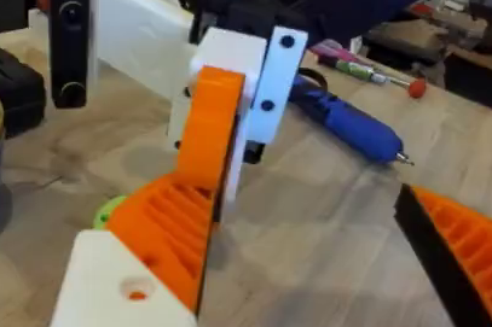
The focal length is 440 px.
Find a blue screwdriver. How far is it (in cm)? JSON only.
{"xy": [357, 128], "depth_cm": 56.5}
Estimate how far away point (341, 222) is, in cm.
45.7
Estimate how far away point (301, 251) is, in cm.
41.0
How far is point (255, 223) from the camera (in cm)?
42.8
